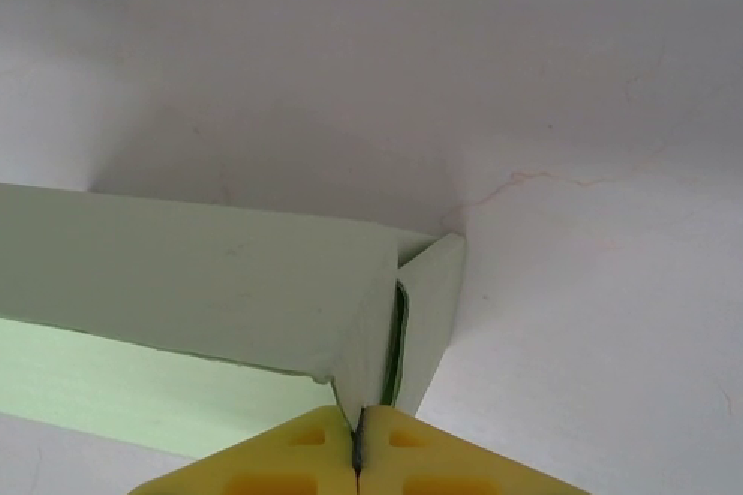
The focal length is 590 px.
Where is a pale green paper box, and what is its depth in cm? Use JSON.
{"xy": [44, 305], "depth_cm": 10.2}
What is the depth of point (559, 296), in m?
0.194
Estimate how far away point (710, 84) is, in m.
0.178
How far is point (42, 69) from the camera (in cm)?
24.4
